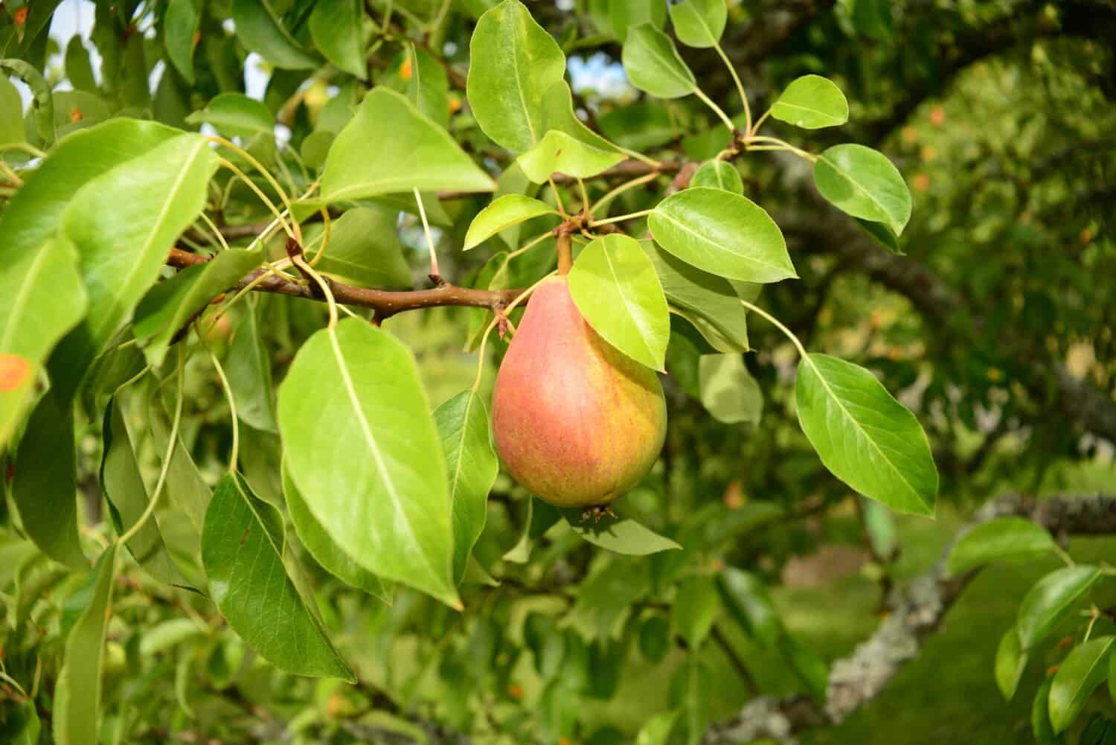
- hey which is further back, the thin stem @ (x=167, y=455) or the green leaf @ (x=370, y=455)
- Looks like the thin stem.
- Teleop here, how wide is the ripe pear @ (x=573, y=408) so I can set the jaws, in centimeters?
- The ripe pear @ (x=573, y=408): about 6.3 cm.
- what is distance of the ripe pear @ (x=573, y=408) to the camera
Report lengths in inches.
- Its depth is about 17.4 in.
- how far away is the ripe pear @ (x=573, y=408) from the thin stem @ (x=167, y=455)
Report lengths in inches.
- 6.0 in or so.
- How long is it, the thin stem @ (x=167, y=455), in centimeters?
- close to 7.1 cm
